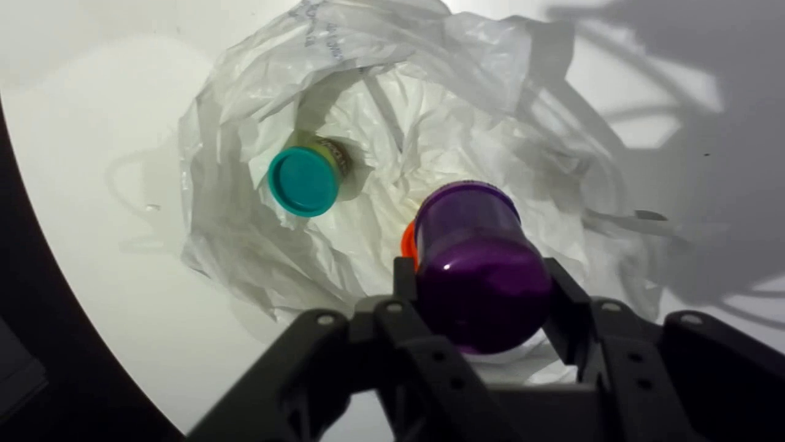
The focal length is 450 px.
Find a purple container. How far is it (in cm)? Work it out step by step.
Location: (483, 280)
Edges: (418, 269), (543, 264)
Apparent span = sqrt((543 - 418)^2 + (269 - 264)^2) = 125 px
True span: about 3.7 cm
Depth = focal length * true span / apparent span = 450 * 3.7 / 125 = 13.3 cm
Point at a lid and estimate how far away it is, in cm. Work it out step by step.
Location: (301, 175)
Edges: (272, 161), (333, 202)
Apparent span = sqrt((333 - 272)^2 + (202 - 161)^2) = 73 px
True span: about 5.0 cm
Depth = focal length * true span / apparent span = 450 * 5.0 / 73 = 30.8 cm
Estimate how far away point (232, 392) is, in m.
0.092
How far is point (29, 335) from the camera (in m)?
1.638
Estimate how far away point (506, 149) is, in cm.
31.3
